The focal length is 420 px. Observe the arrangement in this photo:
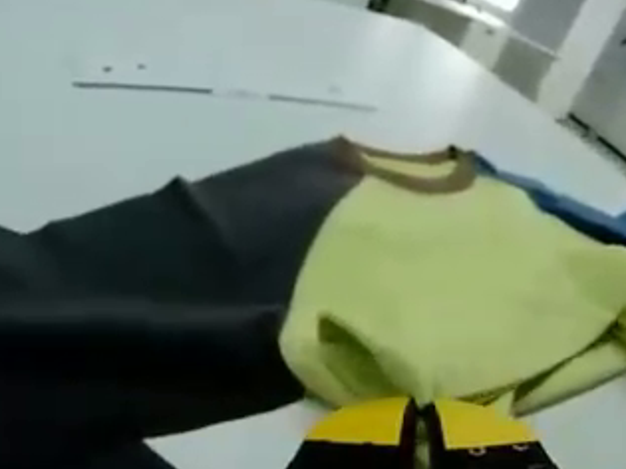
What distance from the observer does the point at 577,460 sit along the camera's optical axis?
149 millimetres

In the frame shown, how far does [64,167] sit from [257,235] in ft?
0.423

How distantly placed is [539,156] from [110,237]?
0.464m

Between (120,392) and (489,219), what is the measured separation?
26.0cm

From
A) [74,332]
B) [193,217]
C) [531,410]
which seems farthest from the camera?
[193,217]

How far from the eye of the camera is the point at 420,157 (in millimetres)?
343

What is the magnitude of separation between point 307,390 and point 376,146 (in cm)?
23.3

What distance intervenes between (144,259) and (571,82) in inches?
176.88

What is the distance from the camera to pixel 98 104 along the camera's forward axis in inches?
11.01

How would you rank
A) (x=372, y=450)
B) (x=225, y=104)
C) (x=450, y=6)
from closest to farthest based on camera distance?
1. (x=372, y=450)
2. (x=225, y=104)
3. (x=450, y=6)

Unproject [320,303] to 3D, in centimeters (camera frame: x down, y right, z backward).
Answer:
(3.1, 0.3, -19.0)

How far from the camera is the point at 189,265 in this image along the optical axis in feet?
0.618

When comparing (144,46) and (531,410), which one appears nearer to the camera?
(531,410)

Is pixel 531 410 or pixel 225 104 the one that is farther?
pixel 225 104

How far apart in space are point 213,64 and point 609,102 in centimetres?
484.0

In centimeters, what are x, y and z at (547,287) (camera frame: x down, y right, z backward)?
(3.5, 14.6, -23.4)

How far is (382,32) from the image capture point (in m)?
0.744

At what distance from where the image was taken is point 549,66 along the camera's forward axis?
3.272m

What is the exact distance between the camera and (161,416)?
13.6 centimetres

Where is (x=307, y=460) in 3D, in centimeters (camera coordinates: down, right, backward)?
(5.0, -0.4, -8.4)

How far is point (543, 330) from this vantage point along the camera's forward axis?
202 millimetres

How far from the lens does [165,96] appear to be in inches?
12.37

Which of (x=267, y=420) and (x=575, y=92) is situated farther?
(x=575, y=92)
